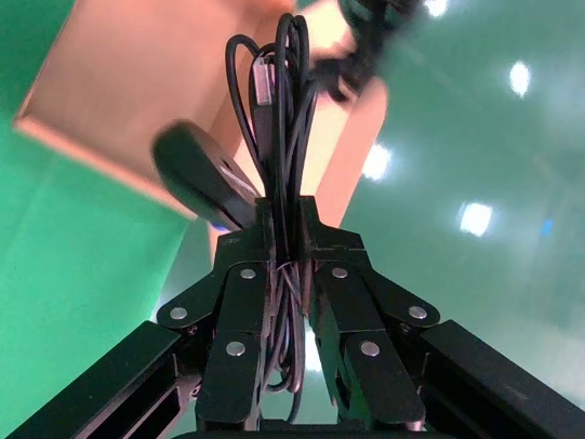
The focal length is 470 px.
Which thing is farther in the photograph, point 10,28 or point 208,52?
point 208,52

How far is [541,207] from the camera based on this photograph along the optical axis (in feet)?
2.995

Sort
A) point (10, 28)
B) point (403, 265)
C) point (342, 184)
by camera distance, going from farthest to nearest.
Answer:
1. point (403, 265)
2. point (342, 184)
3. point (10, 28)

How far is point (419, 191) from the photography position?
0.690 metres

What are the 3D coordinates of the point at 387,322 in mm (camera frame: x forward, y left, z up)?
(103, -20, -22)

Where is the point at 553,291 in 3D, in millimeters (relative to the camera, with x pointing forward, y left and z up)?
(991, -524, -145)

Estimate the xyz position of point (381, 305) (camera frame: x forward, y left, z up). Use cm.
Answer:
(10.5, -1.9, -1.9)

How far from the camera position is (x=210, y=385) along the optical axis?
0.080 metres

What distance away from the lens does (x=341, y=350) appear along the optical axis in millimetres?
94

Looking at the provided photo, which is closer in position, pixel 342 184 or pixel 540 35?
pixel 342 184

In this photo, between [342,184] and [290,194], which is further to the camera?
[342,184]

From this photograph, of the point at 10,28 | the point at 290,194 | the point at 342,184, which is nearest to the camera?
the point at 290,194

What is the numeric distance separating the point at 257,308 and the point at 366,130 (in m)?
0.536

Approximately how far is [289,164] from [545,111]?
0.877 meters

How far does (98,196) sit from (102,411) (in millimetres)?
372

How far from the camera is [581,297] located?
1081 millimetres

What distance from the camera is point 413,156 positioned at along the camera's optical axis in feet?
2.207

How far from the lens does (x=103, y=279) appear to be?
16.82 inches

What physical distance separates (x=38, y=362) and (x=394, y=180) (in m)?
0.477

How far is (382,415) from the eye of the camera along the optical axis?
76mm

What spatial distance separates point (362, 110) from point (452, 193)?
231mm

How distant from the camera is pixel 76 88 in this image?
389 millimetres

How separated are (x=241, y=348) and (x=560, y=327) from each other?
1.125 meters
